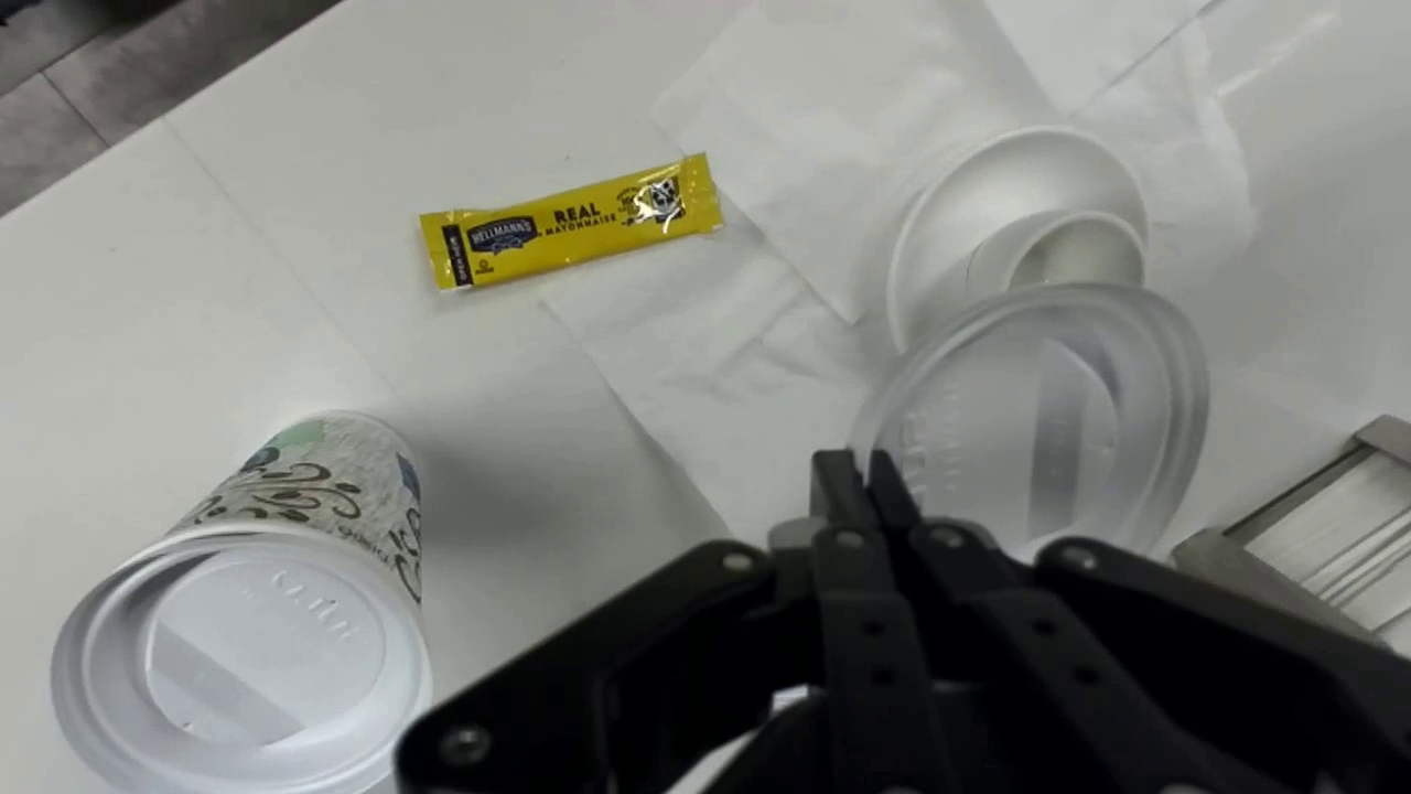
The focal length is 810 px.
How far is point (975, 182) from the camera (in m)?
0.34
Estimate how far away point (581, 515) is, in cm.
35.8
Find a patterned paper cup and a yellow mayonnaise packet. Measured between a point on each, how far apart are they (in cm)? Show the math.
Patterned paper cup: pixel (330, 485), depth ≈ 25.0 cm
Yellow mayonnaise packet: pixel (574, 221), depth ≈ 30.3 cm
Offset across the image ≈ 11.5 cm
Depth offset = 30.3 - 25.0 = 5.3 cm
Distance = sqrt(offset across the image^2 + depth offset^2) = sqrt(11.5^2 + 5.3^2) = 12.7 cm
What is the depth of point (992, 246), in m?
0.34
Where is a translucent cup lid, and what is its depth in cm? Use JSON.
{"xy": [993, 419], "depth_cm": 19.1}
